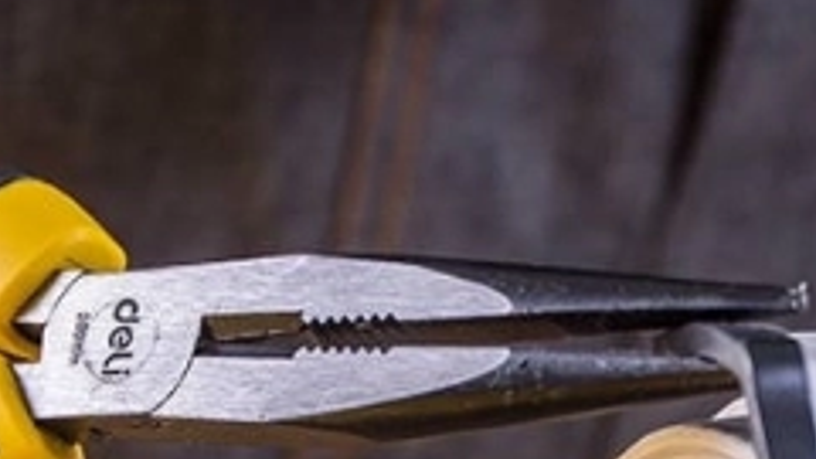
Input: What's the distance to the point at 185,212 from the camera position? A rough figure will do. Tell me briefly.
Output: It's roughly 88 centimetres from the lens.
Input: What's the distance to the pliers located at 130,345 from the camera position? A rough figure will do. Tell me briefly.
Output: It's roughly 65 centimetres from the lens.
Input: What's the distance to the metal tool head located at 365,345 from the camera position? A rough figure will do. Tell me briefly.
Output: It's roughly 65 centimetres from the lens.
